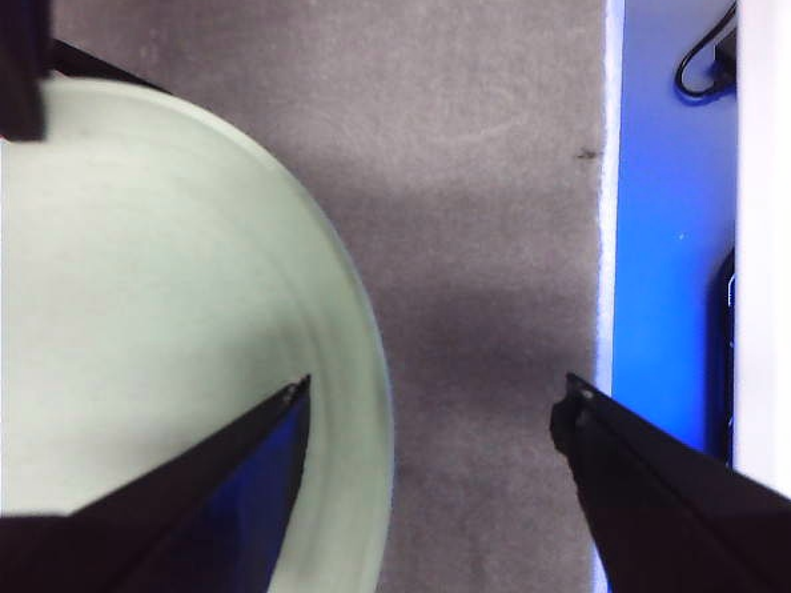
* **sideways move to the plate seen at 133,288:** left: 8 cm
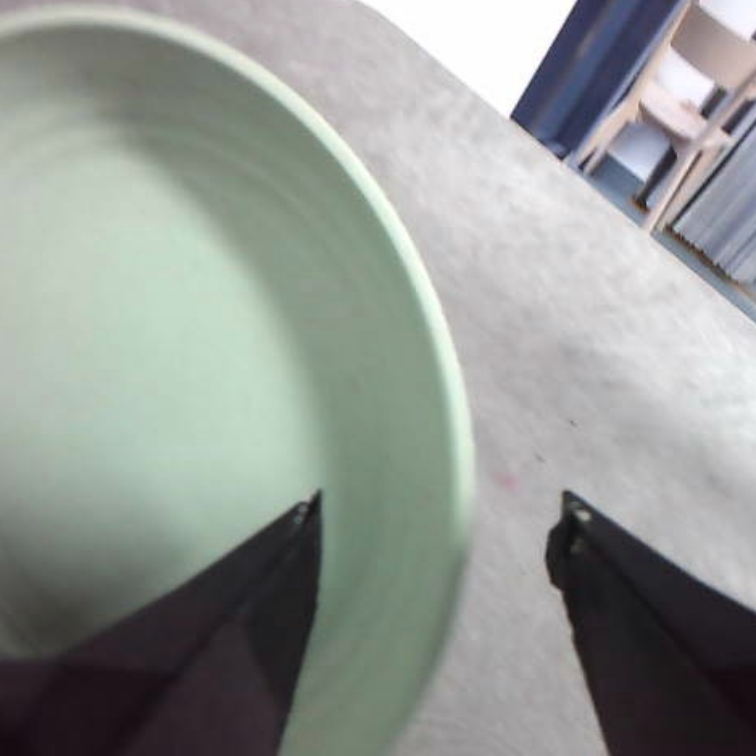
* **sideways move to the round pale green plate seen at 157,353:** left: 7 cm
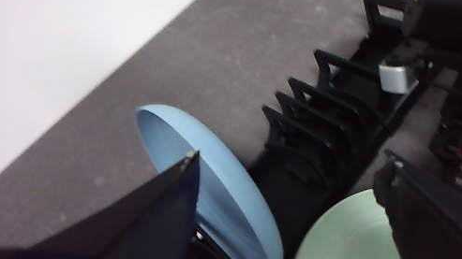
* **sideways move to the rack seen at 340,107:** right: 5 cm
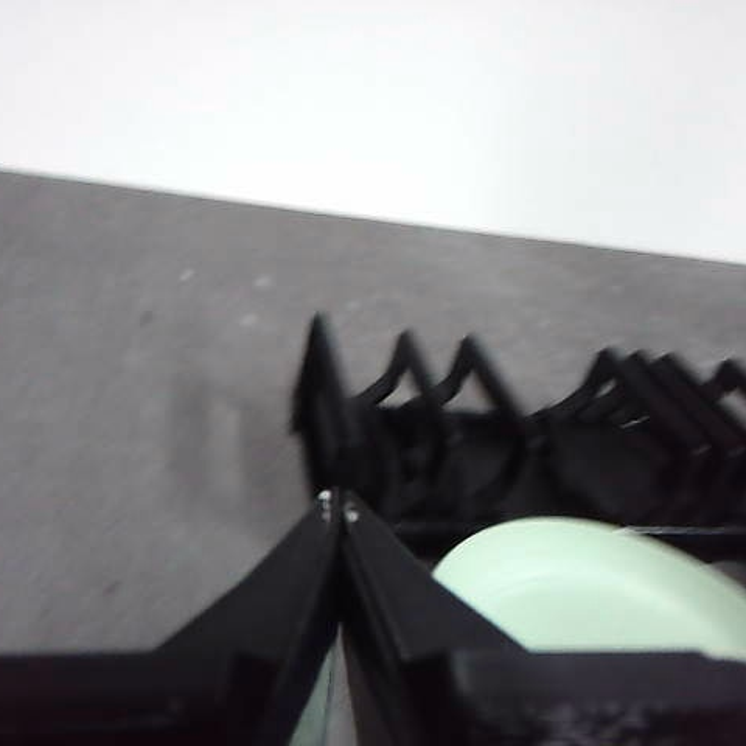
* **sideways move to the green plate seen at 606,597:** right: 14 cm
